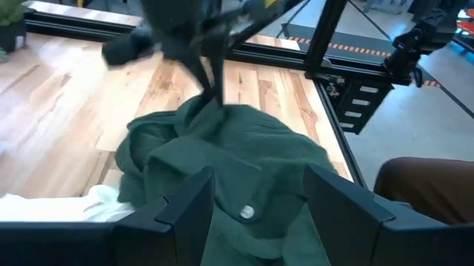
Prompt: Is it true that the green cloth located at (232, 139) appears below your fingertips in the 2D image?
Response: no

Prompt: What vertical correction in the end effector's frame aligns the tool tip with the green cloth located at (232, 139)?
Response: down 57 mm

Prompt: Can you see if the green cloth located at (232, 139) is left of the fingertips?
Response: yes

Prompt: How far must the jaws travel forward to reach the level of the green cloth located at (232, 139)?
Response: 198 mm

